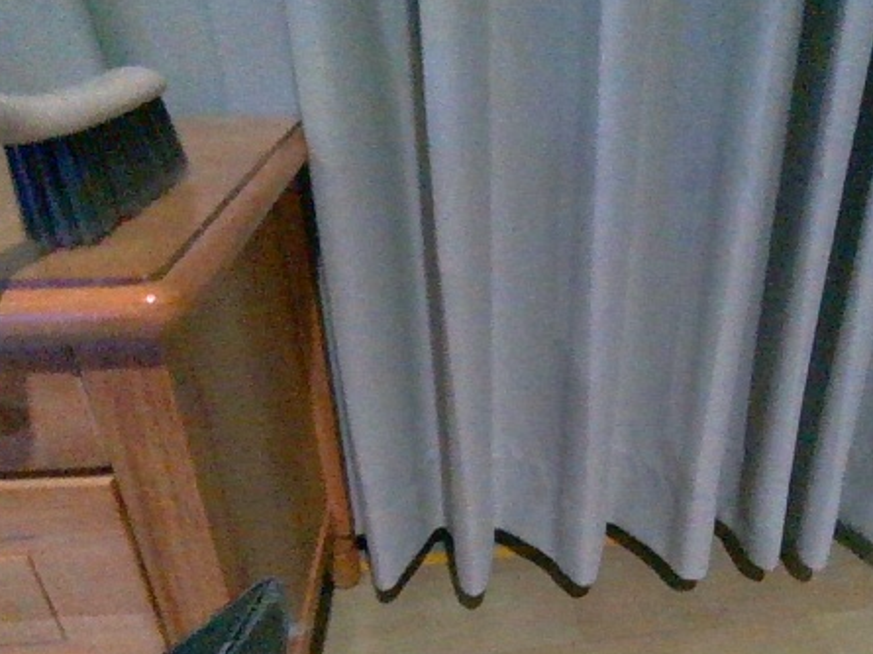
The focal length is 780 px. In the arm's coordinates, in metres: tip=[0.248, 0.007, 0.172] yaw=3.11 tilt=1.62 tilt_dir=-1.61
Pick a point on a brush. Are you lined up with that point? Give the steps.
Brush: at (85, 148)
Going straight down, the gripper lands: below the picture
Offset right in the picture ≈ -0.247 m
Offset up in the picture ≈ 0.359 m
Picture right, in the arm's axes = (cos(yaw), sin(yaw)) = (cos(3.11), sin(3.11)) = (-1.000, 0.032)
Picture up, in the arm's axes = (-sin(yaw), cos(yaw)) = (-0.032, -1.000)
Move = offset right · picture right + offset up · picture up = -0.247 · (-1.000, 0.032) + 0.359 · (-0.032, -1.000) = (0.236, -0.367) m
Target = tip + move = (0.248, 0.007) + (0.236, -0.367) = (0.484, -0.360) m
Length of the move = √(0.236² + (-0.367)²) = 0.436 m
Lined up (within 0.02 m)? 0.436 ≥ 0.02, so no
